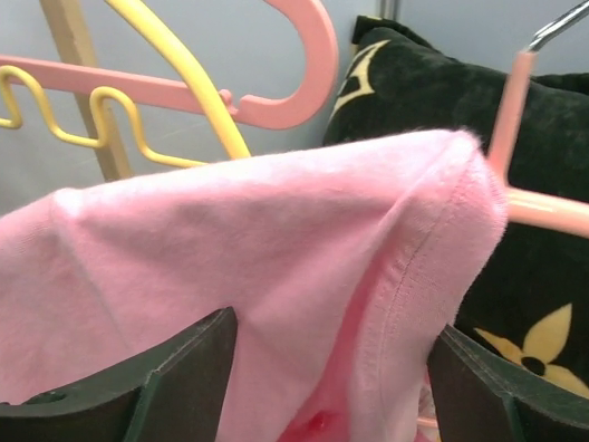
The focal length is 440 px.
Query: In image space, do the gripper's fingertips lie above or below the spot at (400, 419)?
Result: Above.
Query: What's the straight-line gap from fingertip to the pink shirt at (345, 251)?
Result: Roughly 1.6in.
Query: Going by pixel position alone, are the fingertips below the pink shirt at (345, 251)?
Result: Yes.
